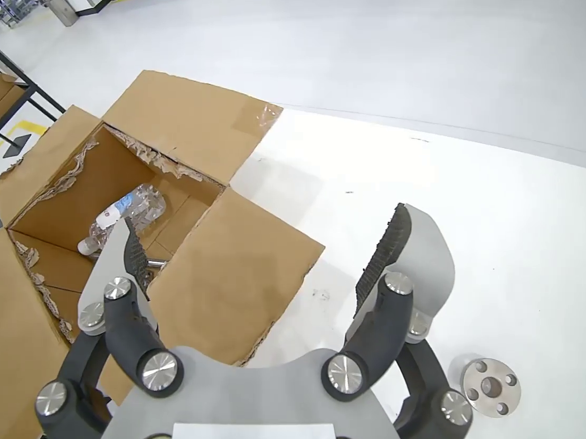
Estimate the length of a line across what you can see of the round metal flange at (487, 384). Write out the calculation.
True size ≈ 5.9 cm
Opposite edges: (464, 369), (517, 405)
Size in pixels = √((517 - 464)² + (405 - 369)²) = 64 px
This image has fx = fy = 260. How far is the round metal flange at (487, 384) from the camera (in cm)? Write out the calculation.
Distance = focal length × true size / size in pixels = 260 × 5.9 / 64 = 24.0 cm
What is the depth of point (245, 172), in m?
0.49
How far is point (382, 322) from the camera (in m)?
0.07
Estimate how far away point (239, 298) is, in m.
0.25
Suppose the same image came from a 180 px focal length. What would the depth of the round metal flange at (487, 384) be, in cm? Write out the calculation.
Distance = focal length × true size / size in pixels = 180 × 5.9 / 64 = 16.6 cm
